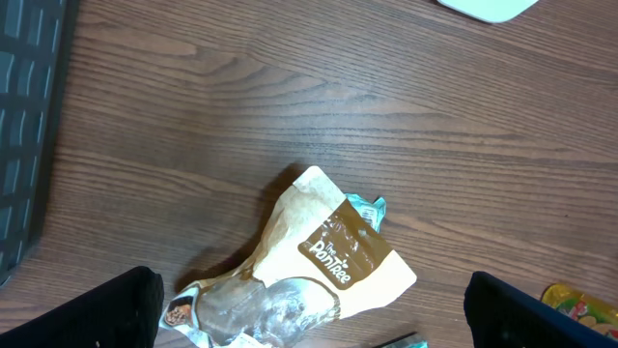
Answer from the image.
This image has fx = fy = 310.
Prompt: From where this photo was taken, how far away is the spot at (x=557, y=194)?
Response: 38.4 cm

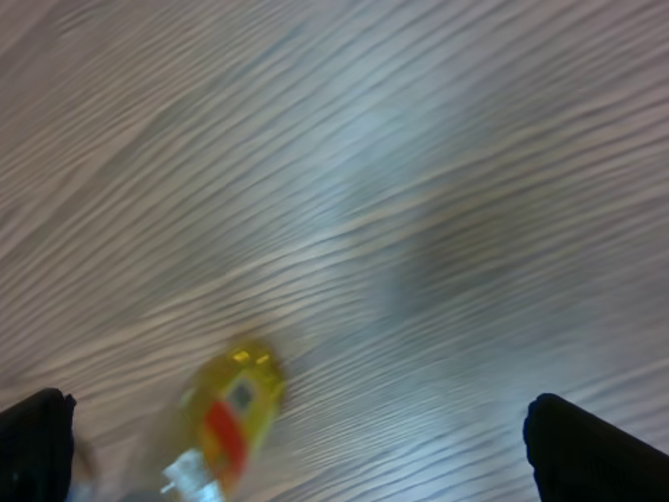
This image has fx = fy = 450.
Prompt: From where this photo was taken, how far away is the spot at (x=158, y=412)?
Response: 34.8 cm

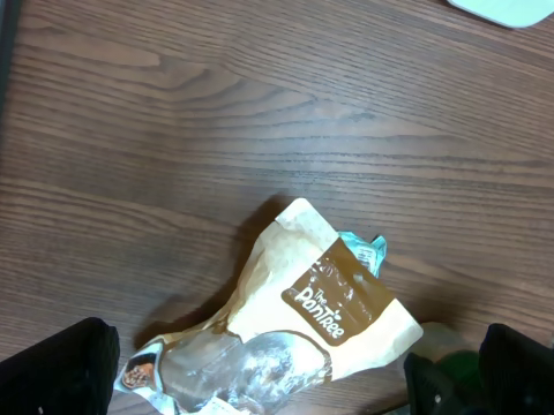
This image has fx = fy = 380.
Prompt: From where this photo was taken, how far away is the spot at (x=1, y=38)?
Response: 26.9 cm

